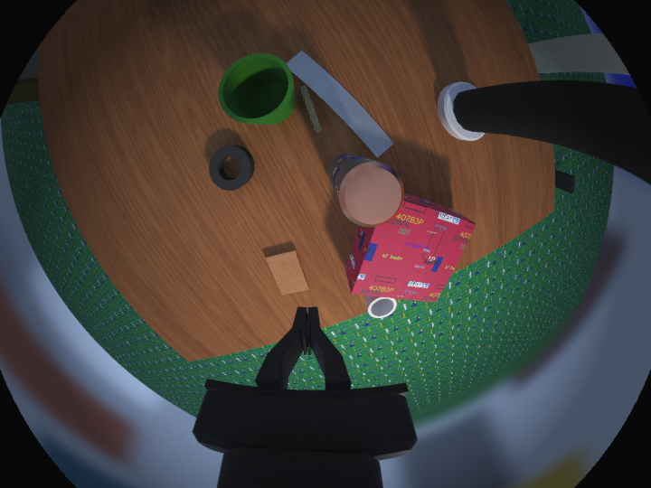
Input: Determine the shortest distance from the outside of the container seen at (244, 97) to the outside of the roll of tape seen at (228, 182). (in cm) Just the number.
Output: 3.7
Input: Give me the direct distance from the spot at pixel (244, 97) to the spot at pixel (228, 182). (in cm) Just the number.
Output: 11.1
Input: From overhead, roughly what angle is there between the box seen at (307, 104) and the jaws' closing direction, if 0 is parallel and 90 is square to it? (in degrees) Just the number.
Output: 71
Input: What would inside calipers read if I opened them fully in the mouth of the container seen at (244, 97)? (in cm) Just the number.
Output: 6.3
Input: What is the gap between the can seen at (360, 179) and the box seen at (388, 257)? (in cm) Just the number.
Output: 1.0
